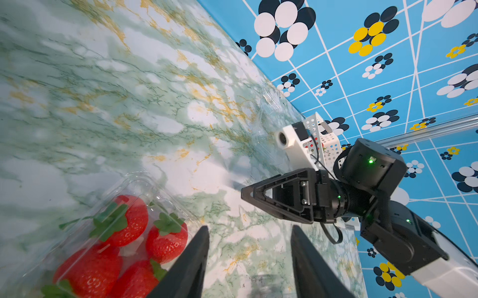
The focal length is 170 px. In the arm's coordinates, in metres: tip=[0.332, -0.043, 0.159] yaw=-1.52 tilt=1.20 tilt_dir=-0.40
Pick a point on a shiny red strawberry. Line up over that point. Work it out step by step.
Shiny red strawberry: pixel (92, 275)
Where the gripper would land: (157, 238)
Error right in the picture ≈ -0.043 m
Error up in the picture ≈ -0.023 m
Picture right, in the arm's axes = (cos(yaw), sin(yaw)) = (cos(-1.52), sin(-1.52)) = (0.051, -0.999)
Picture up, in the arm's axes = (-sin(yaw), cos(yaw)) = (0.999, 0.051)
Move = error right * picture right + error up * picture up = -0.043 * (0.051, -0.999) + (-0.023) * (0.999, 0.051) = (-0.025, 0.042) m
Target = tip + move = (0.332, -0.043) + (-0.025, 0.042) = (0.307, -0.001) m
Length of the move = sqrt((-0.025)^2 + 0.042^2) = 0.049 m
Lined up to begin with (within 0.02 m)? 0.049 >= 0.02, so no
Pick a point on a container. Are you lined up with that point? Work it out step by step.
Container: pixel (113, 253)
Where the gripper would land: (157, 238)
Error right in the picture ≈ -0.033 m
Error up in the picture ≈ -0.010 m
Picture right, in the arm's axes = (cos(yaw), sin(yaw)) = (cos(-1.52), sin(-1.52)) = (0.051, -0.999)
Picture up, in the arm's axes = (-sin(yaw), cos(yaw)) = (0.999, 0.051)
Move = error right * picture right + error up * picture up = -0.033 * (0.051, -0.999) + (-0.010) * (0.999, 0.051) = (-0.012, 0.032) m
Target = tip + move = (0.332, -0.043) + (-0.012, 0.032) = (0.320, -0.011) m
Length of the move = sqrt((-0.012)^2 + 0.032^2) = 0.034 m
Lined up (within 0.02 m)? 0.034 >= 0.02, so no
